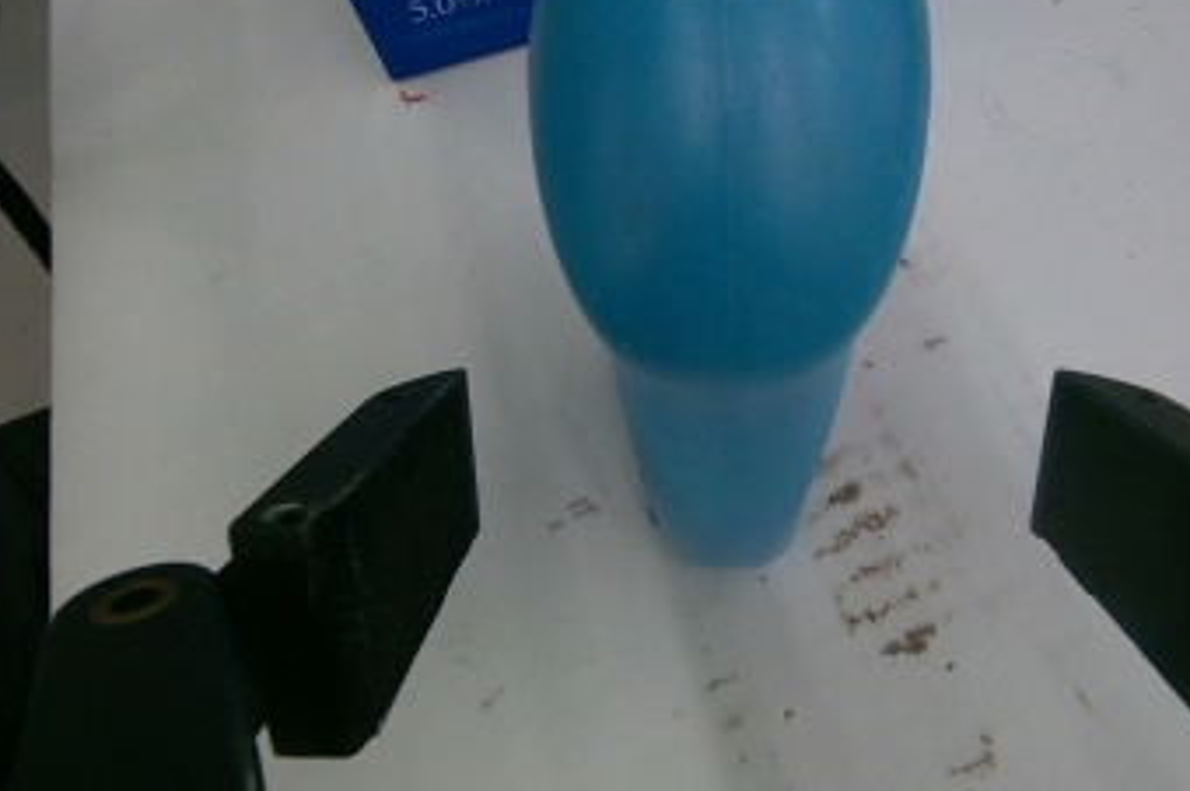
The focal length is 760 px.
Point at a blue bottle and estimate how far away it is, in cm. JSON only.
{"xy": [733, 71], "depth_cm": 8.2}
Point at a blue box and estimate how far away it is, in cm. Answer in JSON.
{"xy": [442, 1], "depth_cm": 28.9}
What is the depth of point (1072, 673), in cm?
20.7
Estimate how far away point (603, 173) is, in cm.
8.9
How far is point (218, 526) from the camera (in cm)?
23.8
